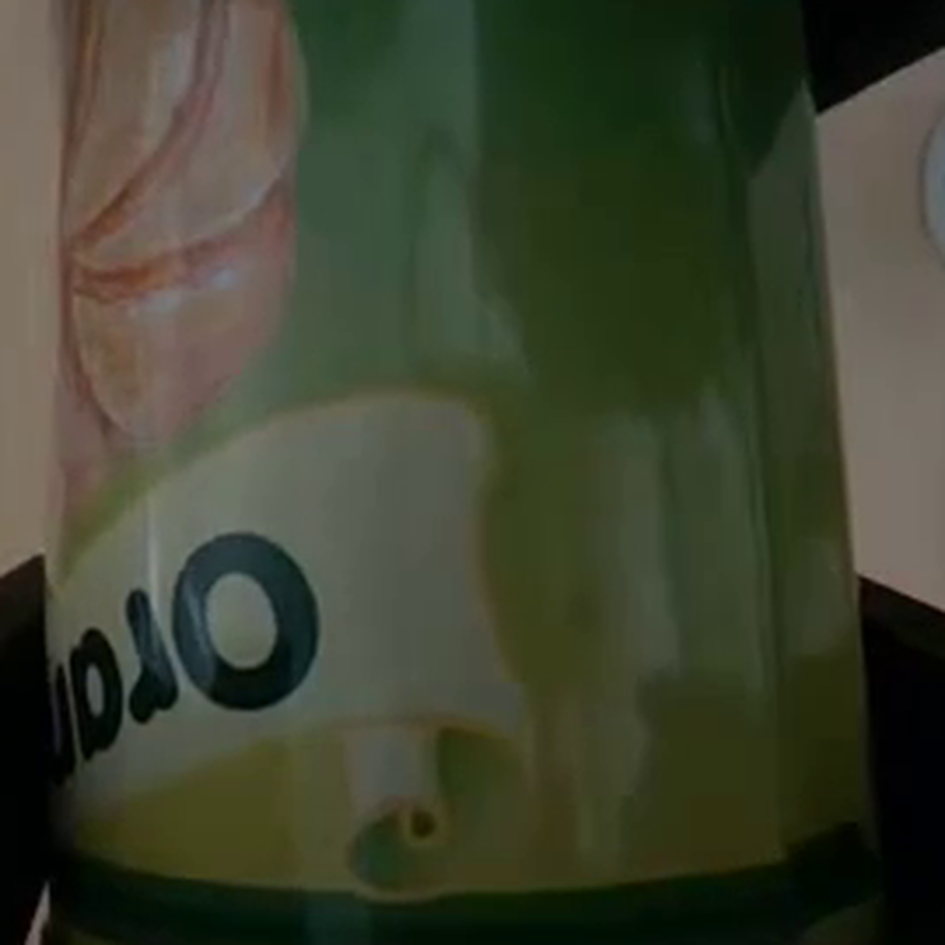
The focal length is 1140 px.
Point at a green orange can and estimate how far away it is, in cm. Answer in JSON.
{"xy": [439, 418], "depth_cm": 6.5}
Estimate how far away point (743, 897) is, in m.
0.066
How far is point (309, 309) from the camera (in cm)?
6.7
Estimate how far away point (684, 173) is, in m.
0.071
